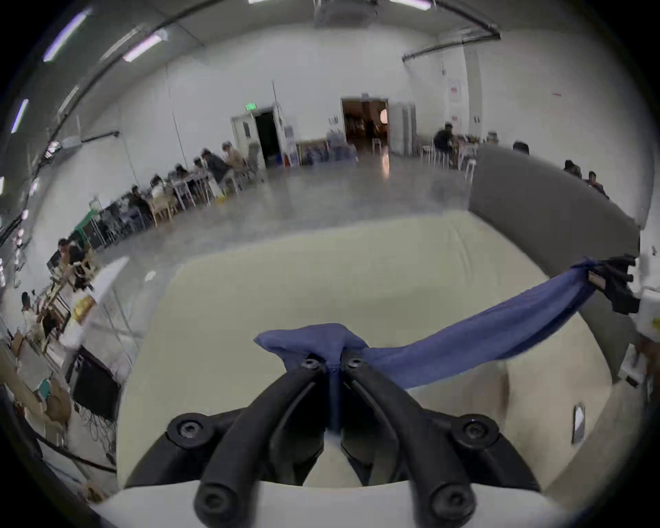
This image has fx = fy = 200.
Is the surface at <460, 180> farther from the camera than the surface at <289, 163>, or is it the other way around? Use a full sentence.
Out of the surface at <460, 180> and the surface at <289, 163>, the one further from the camera is the surface at <289, 163>.
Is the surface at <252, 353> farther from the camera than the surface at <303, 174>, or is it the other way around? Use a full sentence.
Out of the surface at <252, 353> and the surface at <303, 174>, the one further from the camera is the surface at <303, 174>.
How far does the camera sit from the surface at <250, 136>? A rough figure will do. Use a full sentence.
Measured from the camera, the surface at <250, 136> is 5.0 metres away.
